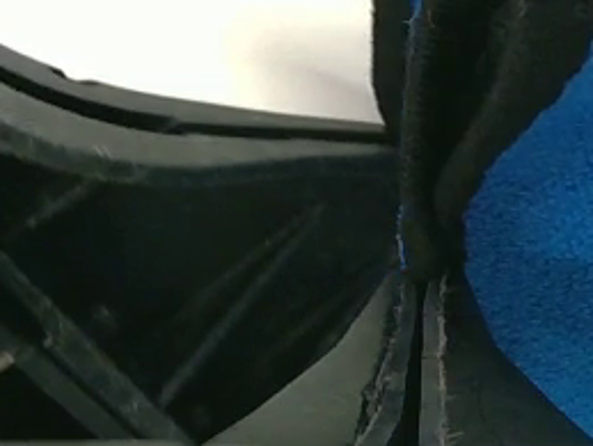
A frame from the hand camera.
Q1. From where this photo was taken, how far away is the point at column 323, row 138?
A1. The z-distance from the camera to the point at column 323, row 138 is 7.0 in.

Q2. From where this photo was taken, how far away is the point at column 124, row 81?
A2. The z-distance from the camera to the point at column 124, row 81 is 11.1 in.

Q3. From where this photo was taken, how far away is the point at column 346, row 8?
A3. The z-distance from the camera to the point at column 346, row 8 is 8.3 in.

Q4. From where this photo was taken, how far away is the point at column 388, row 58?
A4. The z-distance from the camera to the point at column 388, row 58 is 7.1 in.

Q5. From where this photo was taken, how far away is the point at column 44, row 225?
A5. The z-distance from the camera to the point at column 44, row 225 is 5.8 in.

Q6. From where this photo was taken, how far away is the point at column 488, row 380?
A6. The z-distance from the camera to the point at column 488, row 380 is 3.7 in.

